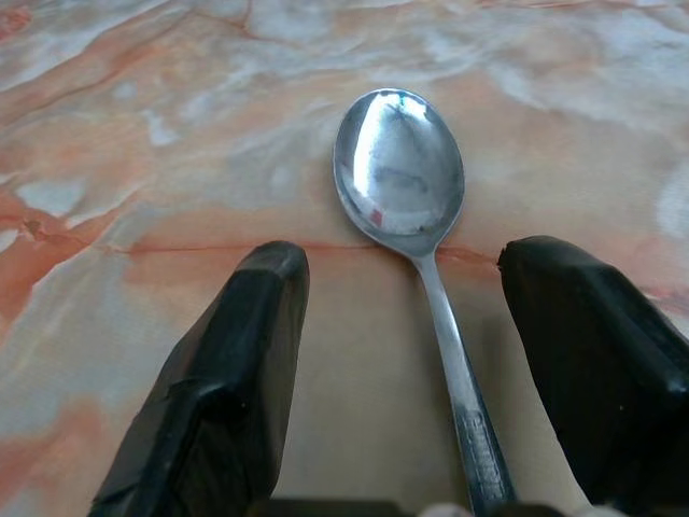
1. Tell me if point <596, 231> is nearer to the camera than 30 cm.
yes
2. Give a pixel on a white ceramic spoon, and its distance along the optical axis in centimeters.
The camera can't see the white ceramic spoon from here.
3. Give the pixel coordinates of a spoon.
<415, 214>
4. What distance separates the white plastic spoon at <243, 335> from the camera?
I can't see the white plastic spoon here.
